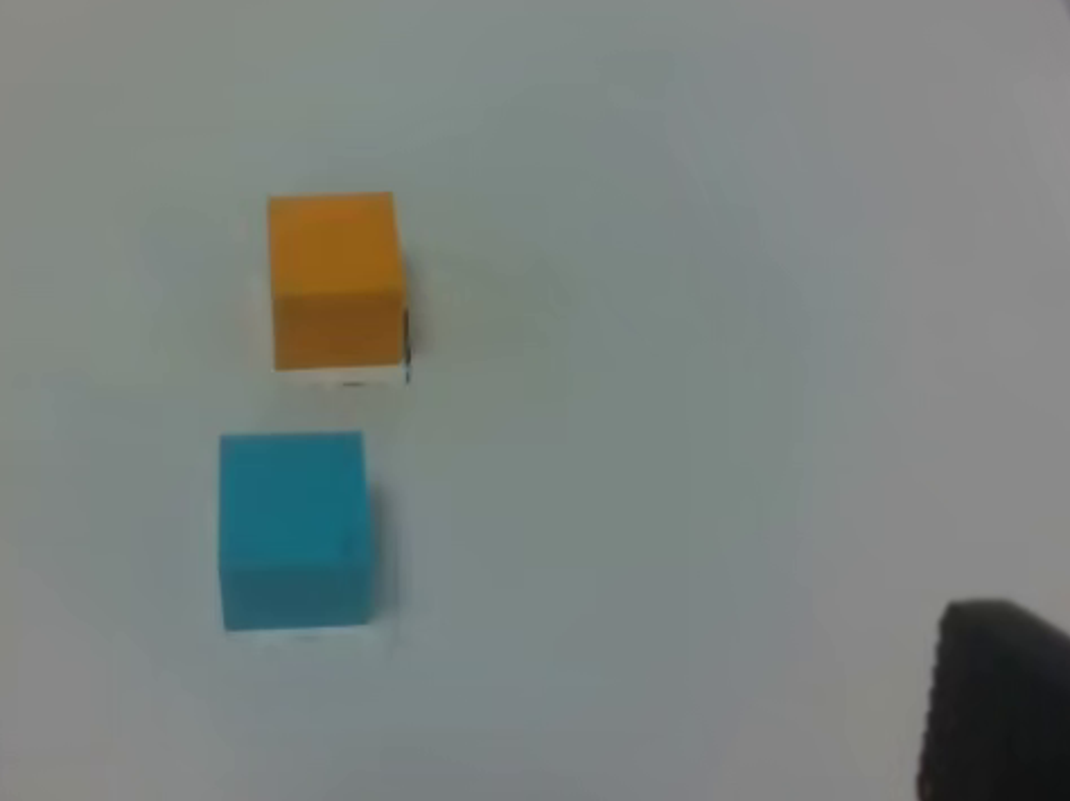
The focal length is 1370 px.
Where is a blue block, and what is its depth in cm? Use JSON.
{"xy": [296, 526], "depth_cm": 36.4}
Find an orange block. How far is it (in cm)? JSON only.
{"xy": [337, 262], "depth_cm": 41.7}
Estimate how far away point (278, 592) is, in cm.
36.8
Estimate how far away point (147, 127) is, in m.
0.51
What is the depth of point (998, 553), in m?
0.41
